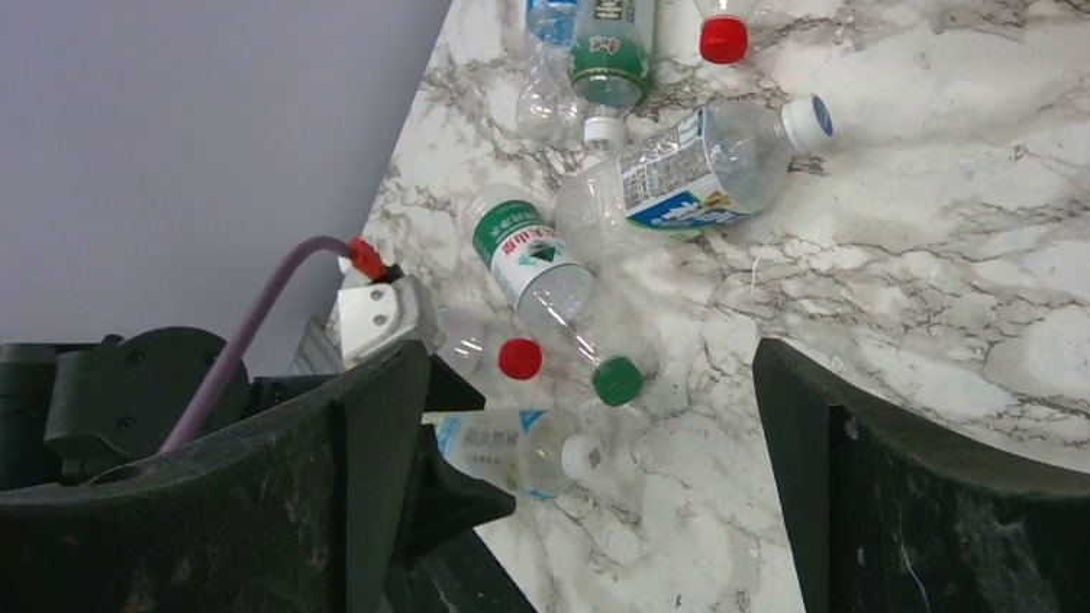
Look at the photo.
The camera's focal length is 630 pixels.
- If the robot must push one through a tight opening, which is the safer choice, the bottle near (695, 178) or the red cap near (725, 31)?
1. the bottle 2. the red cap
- 2
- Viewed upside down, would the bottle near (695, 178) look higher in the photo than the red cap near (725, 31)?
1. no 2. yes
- 2
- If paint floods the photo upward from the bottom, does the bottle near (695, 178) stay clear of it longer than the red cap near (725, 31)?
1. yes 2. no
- 2
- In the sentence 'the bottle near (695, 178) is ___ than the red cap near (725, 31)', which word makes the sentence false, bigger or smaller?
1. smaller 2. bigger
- 1
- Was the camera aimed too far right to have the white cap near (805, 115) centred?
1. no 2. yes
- 1
